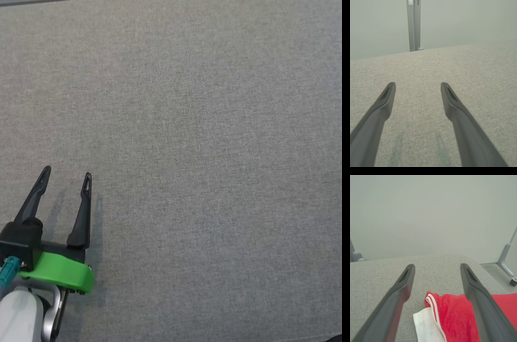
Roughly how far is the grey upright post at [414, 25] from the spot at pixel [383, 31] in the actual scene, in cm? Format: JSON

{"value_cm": 16.4}

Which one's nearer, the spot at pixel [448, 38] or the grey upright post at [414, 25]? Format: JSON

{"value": "grey upright post at [414, 25]"}

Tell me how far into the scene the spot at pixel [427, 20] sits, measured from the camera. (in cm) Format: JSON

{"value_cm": 60.2}

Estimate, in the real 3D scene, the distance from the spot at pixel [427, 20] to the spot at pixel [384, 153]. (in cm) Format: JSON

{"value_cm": 63.9}

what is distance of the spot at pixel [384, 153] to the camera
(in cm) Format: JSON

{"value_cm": 12.3}

